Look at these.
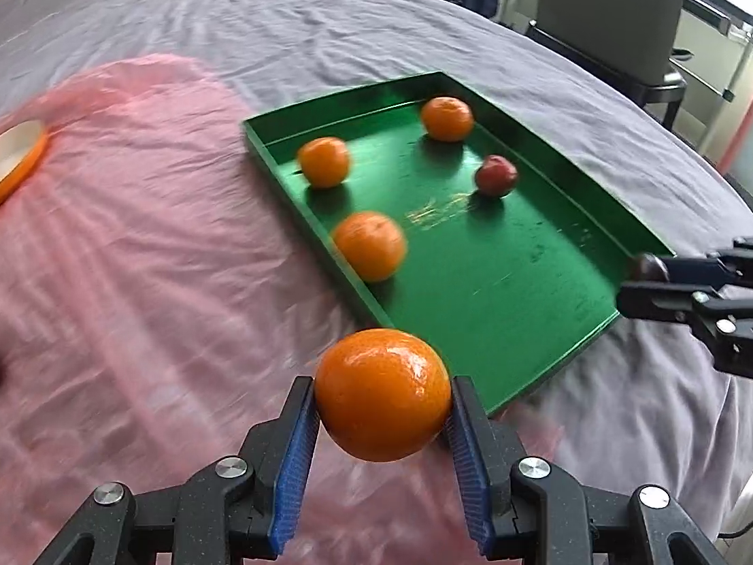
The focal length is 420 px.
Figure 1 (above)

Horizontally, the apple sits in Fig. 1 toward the right.
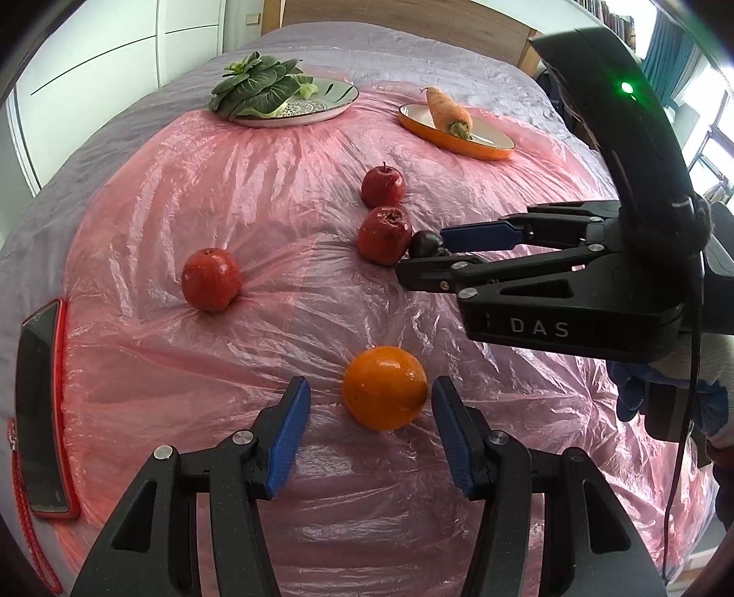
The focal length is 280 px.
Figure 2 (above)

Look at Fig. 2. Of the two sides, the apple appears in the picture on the left.
